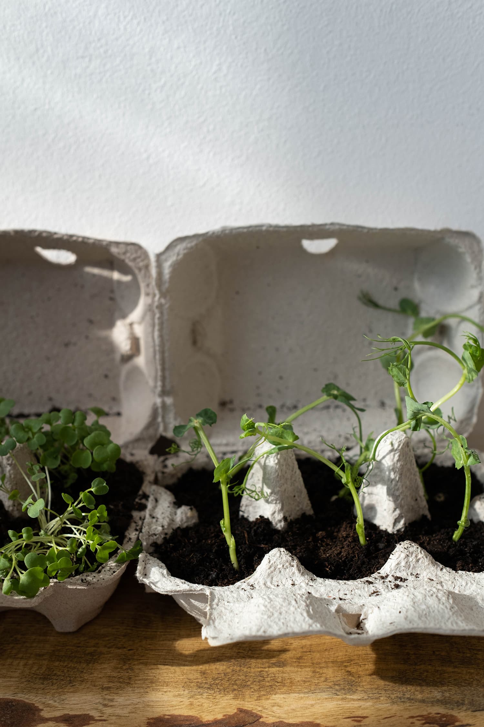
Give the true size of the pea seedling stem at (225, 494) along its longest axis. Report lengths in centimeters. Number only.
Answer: 5.9
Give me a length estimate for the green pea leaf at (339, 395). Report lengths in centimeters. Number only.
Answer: 1.9
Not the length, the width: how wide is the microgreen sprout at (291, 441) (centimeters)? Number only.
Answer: 5.1
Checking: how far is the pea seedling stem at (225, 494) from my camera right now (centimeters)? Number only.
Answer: 26.6
